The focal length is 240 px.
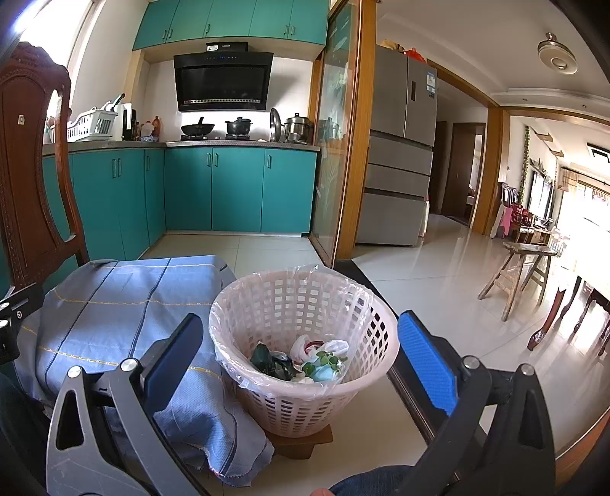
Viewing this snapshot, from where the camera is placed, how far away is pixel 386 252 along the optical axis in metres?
1.93

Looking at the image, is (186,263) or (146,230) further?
(146,230)

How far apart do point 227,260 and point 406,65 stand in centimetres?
213.8

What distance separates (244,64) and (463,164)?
4211mm

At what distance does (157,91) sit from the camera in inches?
64.15

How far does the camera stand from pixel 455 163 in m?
3.61

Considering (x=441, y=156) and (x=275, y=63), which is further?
(x=441, y=156)

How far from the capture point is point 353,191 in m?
1.45

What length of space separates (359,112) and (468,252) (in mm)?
2023

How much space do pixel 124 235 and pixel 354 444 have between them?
143.9cm

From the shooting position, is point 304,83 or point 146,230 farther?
point 304,83

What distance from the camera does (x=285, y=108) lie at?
200.6cm

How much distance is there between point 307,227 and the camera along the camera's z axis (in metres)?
2.00

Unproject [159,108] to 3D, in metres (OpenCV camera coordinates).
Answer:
(-1.439, -1.401, 1.708)

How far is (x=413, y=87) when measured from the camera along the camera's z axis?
1.48 m

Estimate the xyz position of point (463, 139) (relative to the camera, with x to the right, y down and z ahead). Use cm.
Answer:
(313.1, -211.8, 339.5)

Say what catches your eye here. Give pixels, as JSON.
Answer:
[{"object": "basket", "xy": [305, 382]}]

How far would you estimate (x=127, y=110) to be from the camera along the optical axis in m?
0.91
